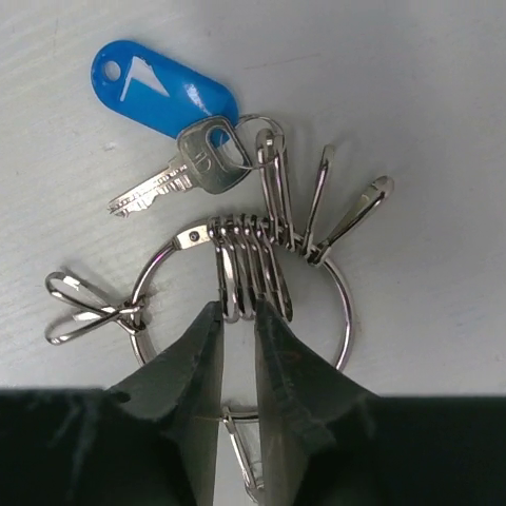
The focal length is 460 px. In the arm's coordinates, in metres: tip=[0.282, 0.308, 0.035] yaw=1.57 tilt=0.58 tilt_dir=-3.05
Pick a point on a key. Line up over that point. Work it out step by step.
Key: at (202, 169)
Where the gripper would land: (239, 301)
Offset right in the picture ≈ -0.012 m
Offset up in the picture ≈ 0.045 m
Picture right, in the arm's axes = (cos(yaw), sin(yaw)) = (cos(1.57), sin(1.57)) = (0.001, 1.000)
Picture up, in the arm's axes = (-sin(yaw), cos(yaw)) = (-1.000, 0.001)
Move = offset right × picture right + offset up × picture up = -0.012 × (0.001, 1.000) + 0.045 × (-1.000, 0.001) = (-0.045, -0.012) m
Target = tip + move = (0.282, 0.308) + (-0.045, -0.012) = (0.237, 0.296) m
Distance to move = √((-0.045)² + (-0.012)²) = 0.047 m
Lined up already (within 0.02 m)? 0.047 ≥ 0.02, so no
